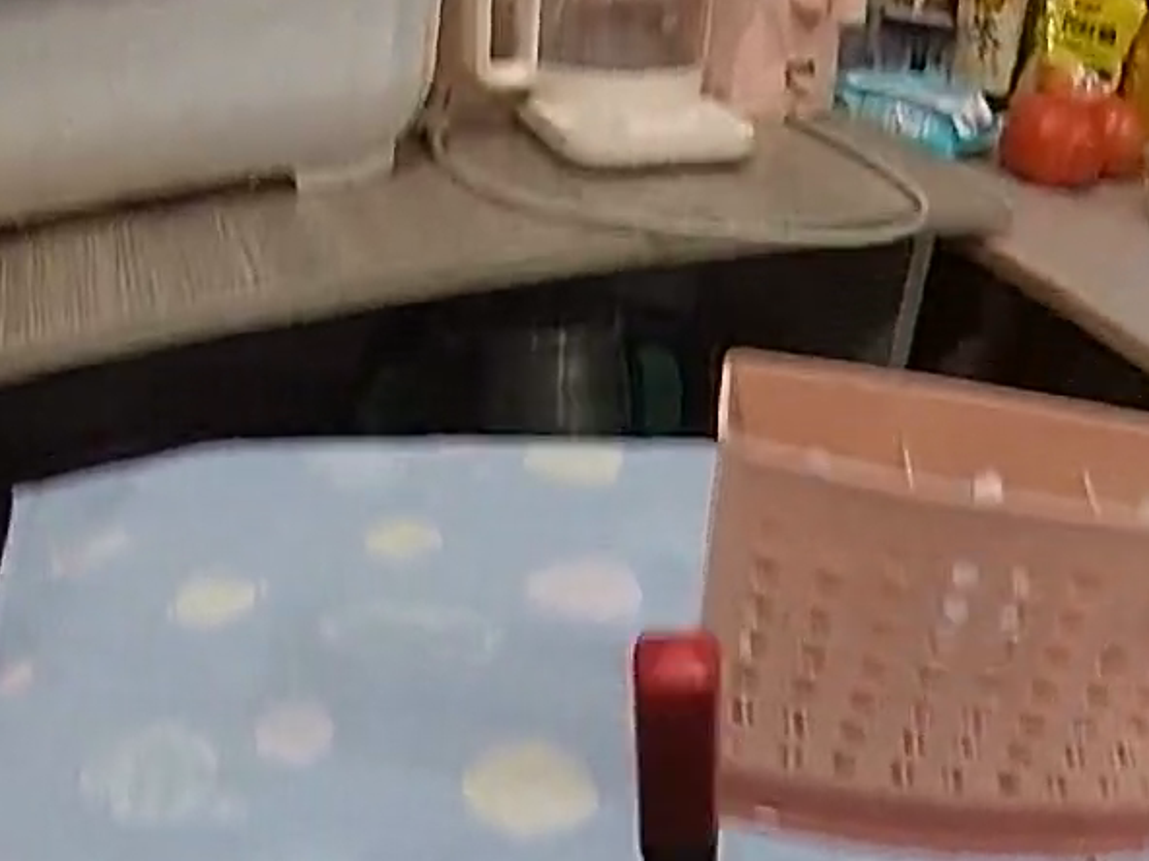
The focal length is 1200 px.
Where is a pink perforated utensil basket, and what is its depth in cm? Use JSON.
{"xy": [983, 613], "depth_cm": 35.0}
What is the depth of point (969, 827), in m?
0.41
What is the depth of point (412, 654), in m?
0.46
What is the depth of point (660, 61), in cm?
76.5
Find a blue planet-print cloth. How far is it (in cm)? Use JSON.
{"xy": [282, 797], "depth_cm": 39.6}
